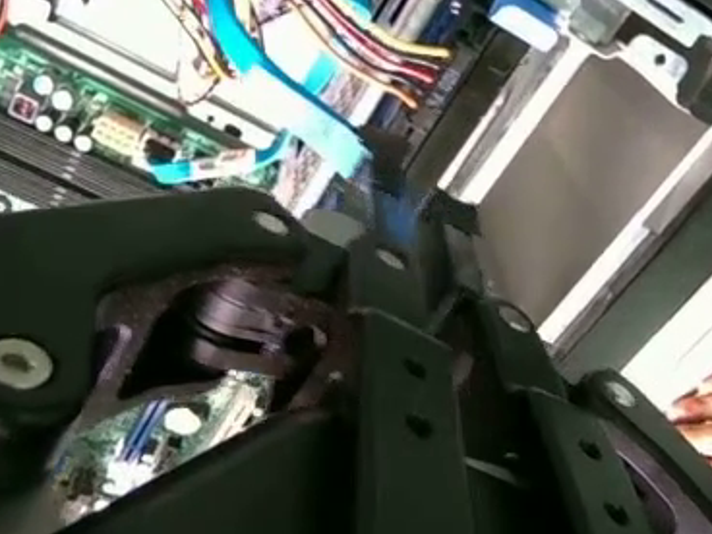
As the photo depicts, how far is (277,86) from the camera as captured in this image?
169 millimetres

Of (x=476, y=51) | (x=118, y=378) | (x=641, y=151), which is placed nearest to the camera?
(x=118, y=378)

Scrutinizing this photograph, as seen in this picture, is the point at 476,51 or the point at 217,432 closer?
the point at 476,51

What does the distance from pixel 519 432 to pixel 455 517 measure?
0.030 m

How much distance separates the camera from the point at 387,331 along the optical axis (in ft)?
0.320

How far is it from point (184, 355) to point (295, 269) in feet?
0.065

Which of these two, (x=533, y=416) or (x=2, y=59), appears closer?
(x=533, y=416)

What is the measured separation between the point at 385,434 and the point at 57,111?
0.311 meters

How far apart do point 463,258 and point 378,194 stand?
0.020 metres

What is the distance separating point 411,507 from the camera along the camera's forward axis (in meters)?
0.072

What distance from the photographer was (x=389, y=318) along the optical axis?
10.1cm

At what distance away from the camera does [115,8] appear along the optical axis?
33.5 centimetres

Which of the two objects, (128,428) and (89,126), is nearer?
(89,126)

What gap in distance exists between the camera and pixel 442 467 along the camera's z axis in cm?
7.9

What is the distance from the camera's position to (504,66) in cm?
20.3

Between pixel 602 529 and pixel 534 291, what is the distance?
0.216m

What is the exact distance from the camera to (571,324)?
0.751ft

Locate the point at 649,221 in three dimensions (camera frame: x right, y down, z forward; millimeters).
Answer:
(81, -13, 211)

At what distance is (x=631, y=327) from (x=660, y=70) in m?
0.073

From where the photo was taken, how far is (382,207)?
0.463 feet

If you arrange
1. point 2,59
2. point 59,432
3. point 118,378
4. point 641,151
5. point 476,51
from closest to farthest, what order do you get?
point 59,432
point 118,378
point 476,51
point 641,151
point 2,59

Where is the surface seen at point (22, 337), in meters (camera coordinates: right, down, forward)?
(-0.031, 0.007, 0.071)

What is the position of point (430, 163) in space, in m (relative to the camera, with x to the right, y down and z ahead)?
(0.021, -0.029, 0.217)
